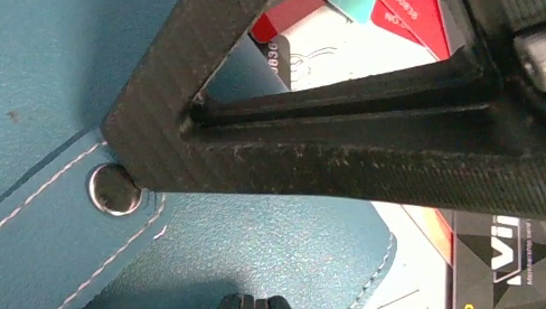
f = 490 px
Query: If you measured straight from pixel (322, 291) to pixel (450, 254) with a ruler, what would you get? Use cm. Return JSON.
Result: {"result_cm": 6.8}
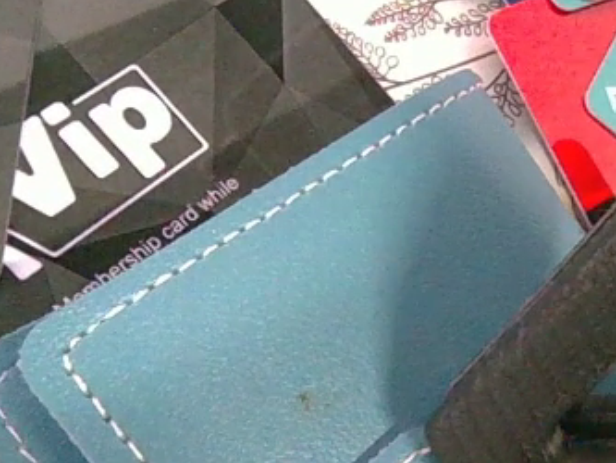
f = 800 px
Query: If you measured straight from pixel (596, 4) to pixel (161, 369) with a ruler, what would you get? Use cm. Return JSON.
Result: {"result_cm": 9.7}
